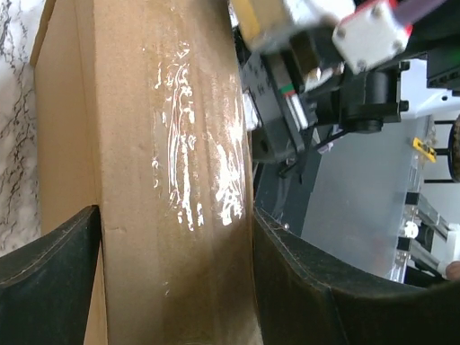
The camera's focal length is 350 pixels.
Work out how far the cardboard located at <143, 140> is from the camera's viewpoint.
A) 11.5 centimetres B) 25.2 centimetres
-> A
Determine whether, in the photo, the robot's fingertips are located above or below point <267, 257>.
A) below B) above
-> B
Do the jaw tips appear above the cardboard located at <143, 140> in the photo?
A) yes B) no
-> B
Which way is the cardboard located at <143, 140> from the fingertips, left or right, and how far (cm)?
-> 0.9 centimetres to the left.
